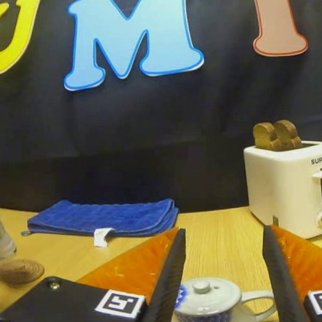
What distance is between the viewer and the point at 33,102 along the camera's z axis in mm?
624

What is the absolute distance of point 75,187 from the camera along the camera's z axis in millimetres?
670

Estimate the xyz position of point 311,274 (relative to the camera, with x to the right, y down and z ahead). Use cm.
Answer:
(5.8, 5.8, 8.4)

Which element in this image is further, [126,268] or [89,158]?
[89,158]

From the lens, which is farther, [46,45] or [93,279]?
[46,45]

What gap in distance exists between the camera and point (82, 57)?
59.0 cm

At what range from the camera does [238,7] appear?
0.529 metres

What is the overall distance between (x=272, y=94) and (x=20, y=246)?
711mm

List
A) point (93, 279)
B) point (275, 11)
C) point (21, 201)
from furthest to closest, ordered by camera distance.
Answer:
1. point (21, 201)
2. point (275, 11)
3. point (93, 279)

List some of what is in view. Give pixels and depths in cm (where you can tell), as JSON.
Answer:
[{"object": "white toaster", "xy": [298, 186], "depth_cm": 32.7}, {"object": "coaster", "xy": [19, 271]}, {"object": "folded blue cloth", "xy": [98, 218], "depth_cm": 57.1}]

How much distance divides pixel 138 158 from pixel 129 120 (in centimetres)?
10.6

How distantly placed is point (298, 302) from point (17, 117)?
75.1cm

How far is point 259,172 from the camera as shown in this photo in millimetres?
431

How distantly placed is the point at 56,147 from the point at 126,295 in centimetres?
62.6

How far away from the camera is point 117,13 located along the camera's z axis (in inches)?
22.44

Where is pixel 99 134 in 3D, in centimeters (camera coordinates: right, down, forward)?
(-15.3, -7.0, 62.0)

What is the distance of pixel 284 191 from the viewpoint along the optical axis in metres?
0.342

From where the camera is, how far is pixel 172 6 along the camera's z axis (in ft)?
1.806
